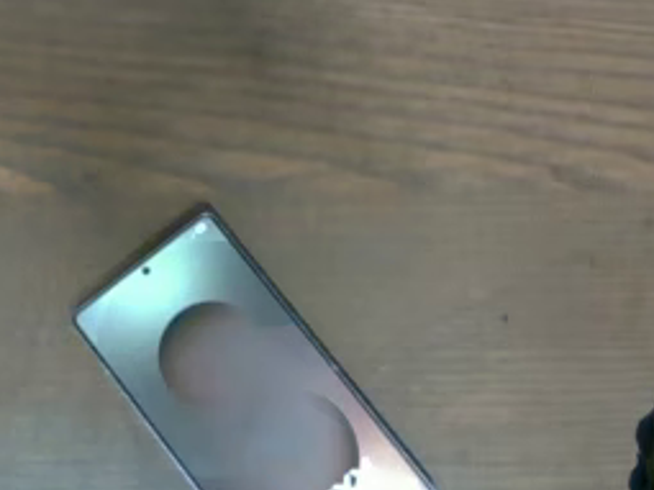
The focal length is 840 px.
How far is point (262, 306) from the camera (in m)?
0.365
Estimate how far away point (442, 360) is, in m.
0.378
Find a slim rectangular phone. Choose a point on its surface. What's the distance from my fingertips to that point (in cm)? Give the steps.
Where the fingertips would meet: at (260, 446), depth ≈ 9.5 cm
Slim rectangular phone: at (298, 468), depth ≈ 34.9 cm
Ahead = object depth - fingertip depth = 34.9 - 9.5 = 25.4 cm
Right of the fingertips ≈ 1.3 cm
Down from the fingertips ≈ 9.9 cm
Straight-line distance = √(ahead² + right² + down²) = √(25.4² + 1.3² + 9.9²) = 27.3 cm
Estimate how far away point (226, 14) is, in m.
0.417
